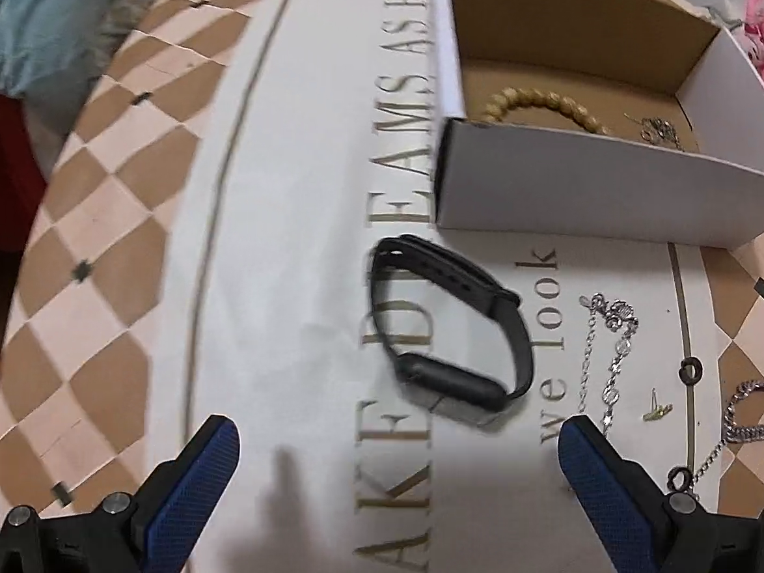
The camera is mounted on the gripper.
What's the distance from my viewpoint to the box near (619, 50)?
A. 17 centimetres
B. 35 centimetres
A

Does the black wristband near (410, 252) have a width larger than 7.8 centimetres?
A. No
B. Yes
A

